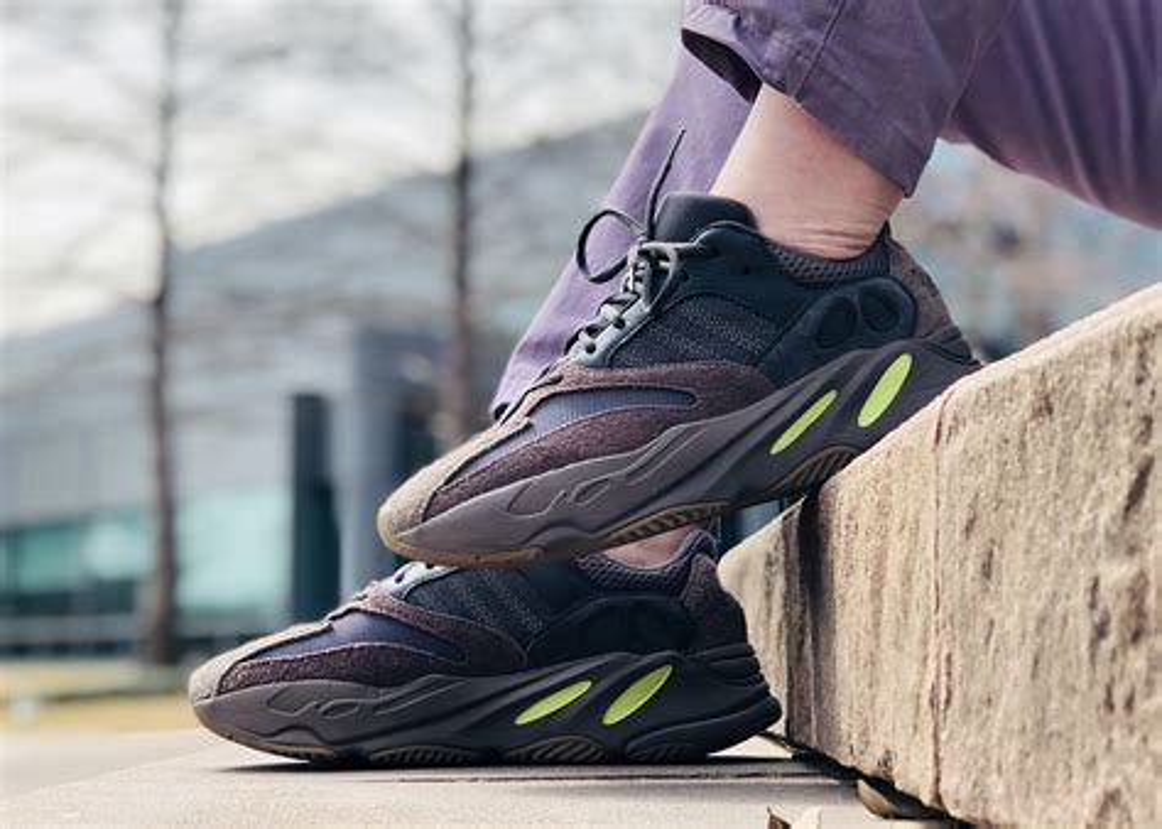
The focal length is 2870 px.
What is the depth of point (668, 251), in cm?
141.0
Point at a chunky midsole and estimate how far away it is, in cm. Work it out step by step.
Position in the image: (513, 710)
Edge pixels: (204, 719), (773, 700)
Apparent size = √((773 - 204)² + (719 - 700)²) = 569 px
True size ≈ 29.9 cm
Distance from the camera = focal length × true size / apparent size = 2870 × 29.9 / 569 = 150.8 cm
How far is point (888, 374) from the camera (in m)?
1.41
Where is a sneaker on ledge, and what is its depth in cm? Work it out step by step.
Position in the image: (692, 396)
Edge pixels: (383, 538), (927, 278)
Apparent size = √((927 - 383)² + (538 - 278)²) = 603 px
True size ≈ 29.5 cm
Distance from the camera = focal length × true size / apparent size = 2870 × 29.5 / 603 = 140.4 cm
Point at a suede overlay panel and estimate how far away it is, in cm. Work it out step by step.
Position in the image: (614, 425)
Edge pixels: (430, 501), (753, 369)
Apparent size = √((753 - 430)² + (501 - 369)²) = 349 px
True size ≈ 16.9 cm
Distance from the camera = focal length × true size / apparent size = 2870 × 16.9 / 349 = 139.0 cm
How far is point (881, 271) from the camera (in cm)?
143.7
